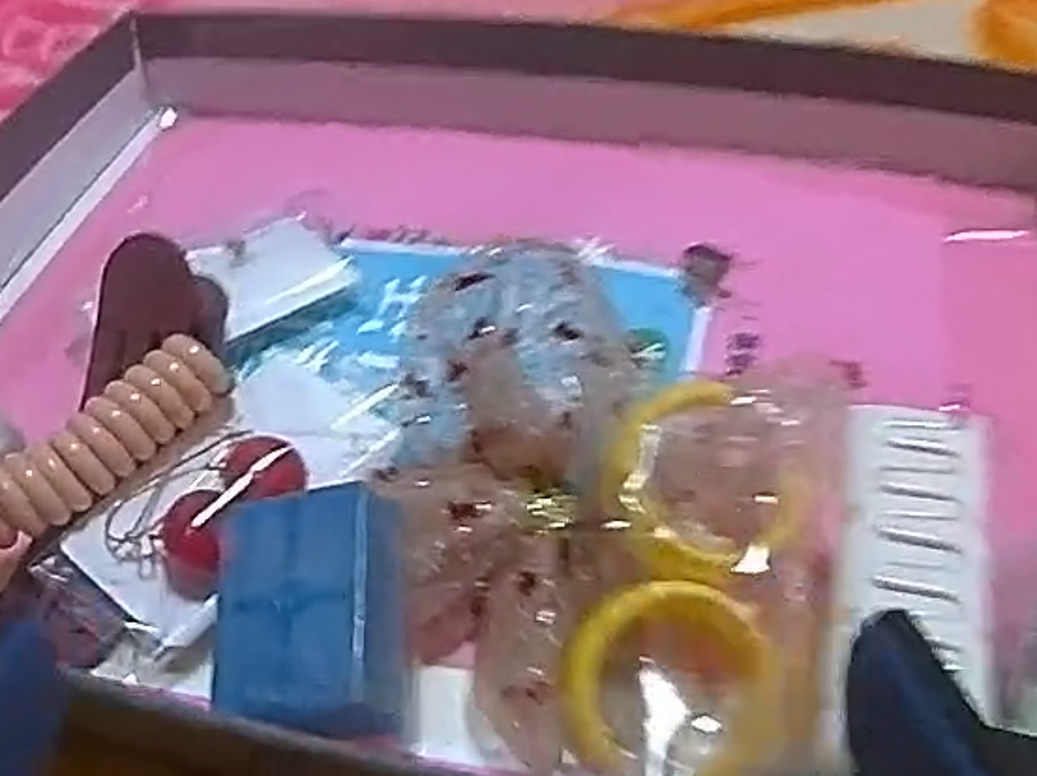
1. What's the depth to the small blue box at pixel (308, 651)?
It's roughly 181mm from the lens.
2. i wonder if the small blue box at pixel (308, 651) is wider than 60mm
no
